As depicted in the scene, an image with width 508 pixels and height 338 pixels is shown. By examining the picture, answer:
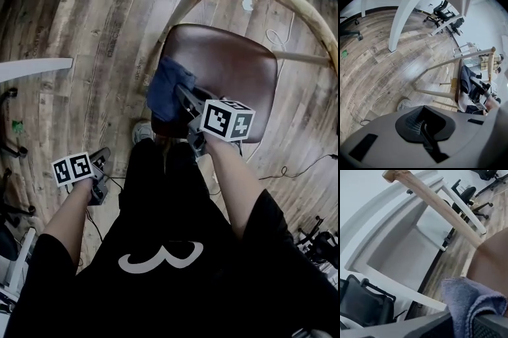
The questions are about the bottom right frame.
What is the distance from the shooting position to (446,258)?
142.7 cm

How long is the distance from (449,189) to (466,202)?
0.533 m

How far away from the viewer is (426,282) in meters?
1.523

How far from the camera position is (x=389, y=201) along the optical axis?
5.361ft

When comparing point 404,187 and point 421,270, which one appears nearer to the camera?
point 421,270

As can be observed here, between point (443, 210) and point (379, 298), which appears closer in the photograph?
point (443, 210)

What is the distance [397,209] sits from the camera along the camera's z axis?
563 millimetres

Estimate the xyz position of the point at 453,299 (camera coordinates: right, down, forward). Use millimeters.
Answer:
(27, 45, 83)

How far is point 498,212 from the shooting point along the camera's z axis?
903mm

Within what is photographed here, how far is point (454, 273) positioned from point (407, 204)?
0.775 m

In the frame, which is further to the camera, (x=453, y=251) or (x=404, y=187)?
(x=404, y=187)

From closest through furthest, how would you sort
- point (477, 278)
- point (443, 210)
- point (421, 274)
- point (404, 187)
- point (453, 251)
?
point (477, 278) → point (443, 210) → point (453, 251) → point (421, 274) → point (404, 187)

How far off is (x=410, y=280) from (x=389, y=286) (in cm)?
101.7

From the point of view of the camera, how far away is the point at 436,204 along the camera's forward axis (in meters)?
0.176

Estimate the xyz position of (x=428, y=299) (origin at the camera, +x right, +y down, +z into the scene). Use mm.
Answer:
(13, 267, 538)

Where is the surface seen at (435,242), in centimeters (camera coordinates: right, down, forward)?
(19.0, -20.0, 170.6)

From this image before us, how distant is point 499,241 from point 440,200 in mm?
140

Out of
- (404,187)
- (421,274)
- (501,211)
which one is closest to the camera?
(501,211)

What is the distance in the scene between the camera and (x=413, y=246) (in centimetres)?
160.2

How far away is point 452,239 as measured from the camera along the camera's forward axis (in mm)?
1743

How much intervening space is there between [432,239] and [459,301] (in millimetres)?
1683

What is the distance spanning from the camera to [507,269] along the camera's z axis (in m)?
0.093

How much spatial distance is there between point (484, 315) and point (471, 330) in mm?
20
